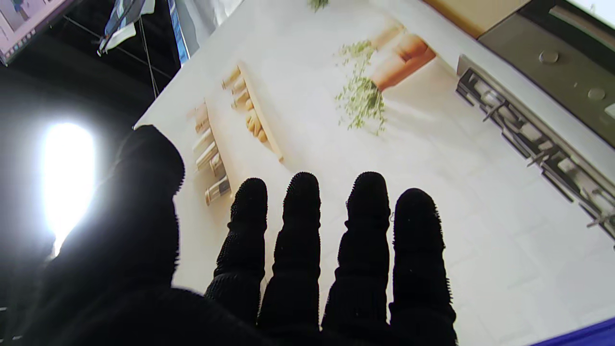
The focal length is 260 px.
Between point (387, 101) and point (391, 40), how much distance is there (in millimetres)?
163

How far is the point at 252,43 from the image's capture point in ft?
3.07

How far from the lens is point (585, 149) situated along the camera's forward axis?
38.8cm

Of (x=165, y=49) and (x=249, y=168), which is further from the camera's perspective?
(x=165, y=49)

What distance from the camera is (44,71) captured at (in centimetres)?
272.6

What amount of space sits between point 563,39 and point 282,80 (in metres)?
0.63

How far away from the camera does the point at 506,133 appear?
0.45 m

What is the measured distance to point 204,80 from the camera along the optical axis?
106.4 centimetres

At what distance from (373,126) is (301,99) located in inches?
9.55

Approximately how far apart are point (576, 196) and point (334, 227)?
40.0 cm

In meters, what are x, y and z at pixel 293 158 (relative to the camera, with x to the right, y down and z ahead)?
(-0.011, -0.063, 0.708)

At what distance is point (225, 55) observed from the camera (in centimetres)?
101.6

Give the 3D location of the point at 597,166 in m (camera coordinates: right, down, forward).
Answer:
(0.442, -0.022, 0.376)

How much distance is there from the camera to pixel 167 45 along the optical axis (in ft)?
14.88

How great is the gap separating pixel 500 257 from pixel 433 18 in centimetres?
51.5

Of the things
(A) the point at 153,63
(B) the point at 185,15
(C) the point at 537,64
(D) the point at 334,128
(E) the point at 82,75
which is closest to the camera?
(C) the point at 537,64

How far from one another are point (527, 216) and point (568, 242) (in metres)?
0.06

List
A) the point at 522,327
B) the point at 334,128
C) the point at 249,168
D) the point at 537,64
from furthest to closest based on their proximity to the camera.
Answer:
the point at 249,168
the point at 334,128
the point at 537,64
the point at 522,327

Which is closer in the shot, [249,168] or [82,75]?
[249,168]

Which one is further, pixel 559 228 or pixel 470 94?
pixel 470 94

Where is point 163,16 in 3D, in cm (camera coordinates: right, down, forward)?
(-231.3, -286.8, 450.8)

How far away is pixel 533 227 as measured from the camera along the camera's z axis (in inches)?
15.85

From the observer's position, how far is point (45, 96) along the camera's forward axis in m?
2.60
